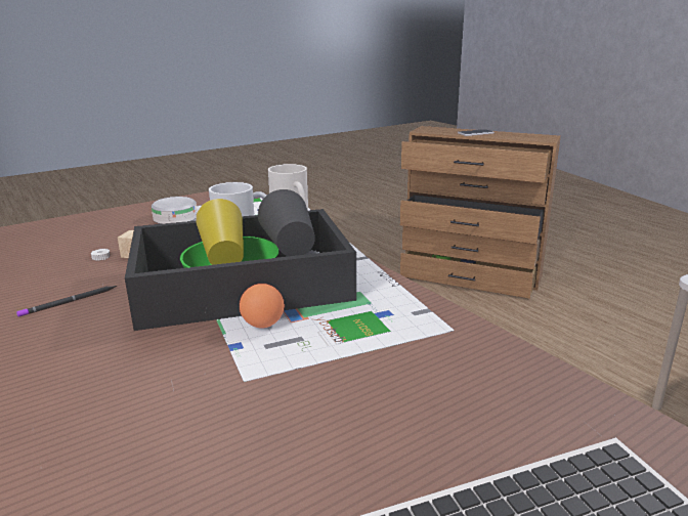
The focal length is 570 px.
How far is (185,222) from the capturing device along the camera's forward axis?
910 mm

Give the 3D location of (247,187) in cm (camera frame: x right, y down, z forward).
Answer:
(-16.5, -11.9, 98.1)

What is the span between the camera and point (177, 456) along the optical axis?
0.53 m

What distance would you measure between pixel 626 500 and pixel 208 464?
356 millimetres

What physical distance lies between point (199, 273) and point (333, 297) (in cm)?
18.6

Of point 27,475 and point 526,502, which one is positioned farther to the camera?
point 27,475

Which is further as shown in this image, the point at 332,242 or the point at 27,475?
the point at 332,242

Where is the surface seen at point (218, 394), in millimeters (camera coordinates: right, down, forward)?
(-135, 147, 620)

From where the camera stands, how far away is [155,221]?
1.13 meters

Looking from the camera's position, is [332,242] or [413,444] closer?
[413,444]

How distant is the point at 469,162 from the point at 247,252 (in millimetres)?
1664

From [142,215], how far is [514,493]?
94.7cm

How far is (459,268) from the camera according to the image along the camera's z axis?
264.1cm

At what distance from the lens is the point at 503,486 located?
469mm

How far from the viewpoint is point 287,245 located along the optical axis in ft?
2.65

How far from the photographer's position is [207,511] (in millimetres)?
474

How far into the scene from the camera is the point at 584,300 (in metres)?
2.55
